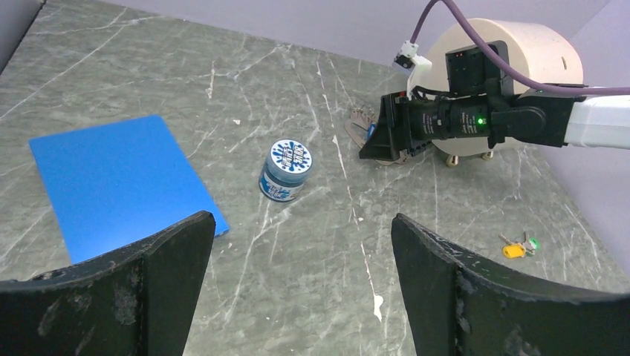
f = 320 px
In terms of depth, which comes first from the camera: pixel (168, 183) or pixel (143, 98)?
pixel (168, 183)
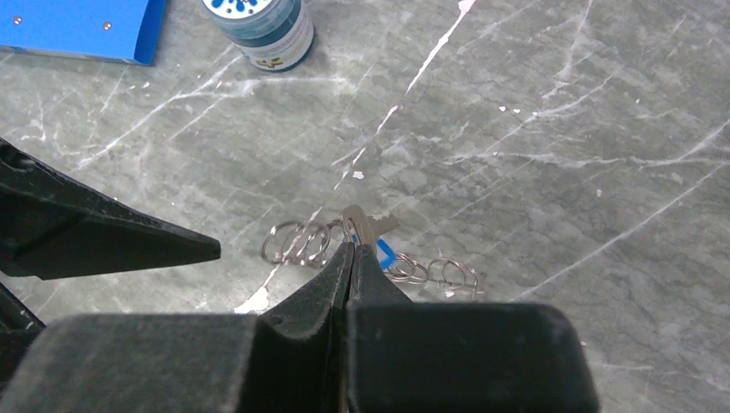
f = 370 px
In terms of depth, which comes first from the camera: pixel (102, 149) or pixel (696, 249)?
pixel (696, 249)
